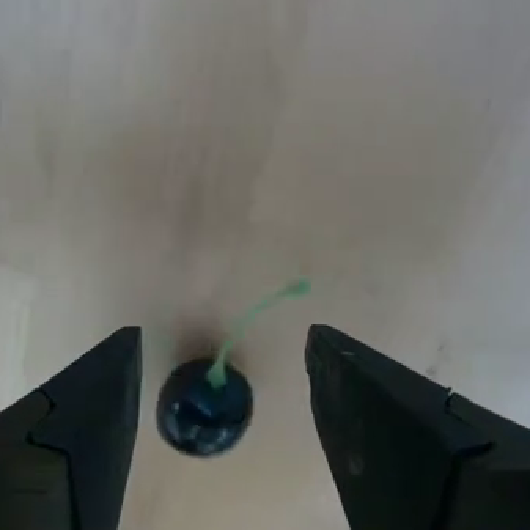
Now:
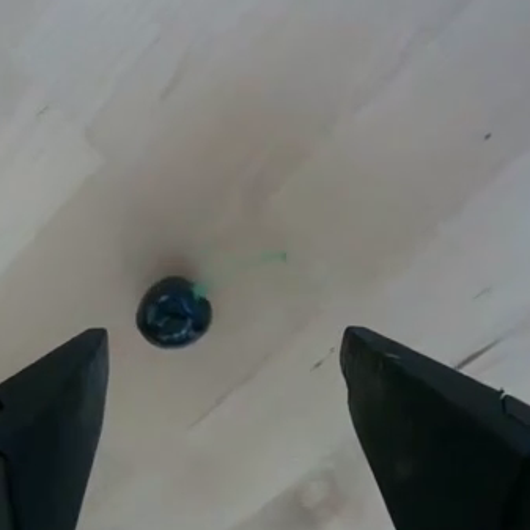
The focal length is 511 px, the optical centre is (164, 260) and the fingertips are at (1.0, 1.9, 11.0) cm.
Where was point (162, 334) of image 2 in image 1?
[205, 446]
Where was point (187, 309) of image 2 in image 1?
[207, 411]
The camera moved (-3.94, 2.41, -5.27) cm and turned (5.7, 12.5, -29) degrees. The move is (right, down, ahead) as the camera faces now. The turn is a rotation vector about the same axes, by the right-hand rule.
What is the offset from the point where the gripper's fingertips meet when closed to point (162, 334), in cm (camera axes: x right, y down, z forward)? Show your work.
In image 1: (205, 446)
Lens distortion: small
Without the rotation = (205, 446) rotated by (-5.7, -12.5, 29) degrees = (-19, 477)
Parallax in x = -19 - 162 = -181 px
Pixels from centre = -19 - 164 = -183 px
Depth = (focal length * move right - pixels from centre * move ahead) / parallax = (511 * (-3.94) - (-183) * (-5.27)) / (-181) = (-2013.34 - 964.41) / (-181) = -2977.75 / (-181) = 16.5 cm
Right of the camera = (x - centre x) * depth / focal length = (162 - 164) * 16.5 / 511 = -0.1 cm
Down from the camera = (y - centre y) * depth / focal length = (334 - 260) * 16.5 / 511 = 2.4 cm
Offset = (right, down, depth) - fingertips = (-0.1, 2.4, 16.5) - (1.0, 1.9, 11.0) = (-1.1, 0.5, 5.5) cm
Is that point where the fingertips would close? no
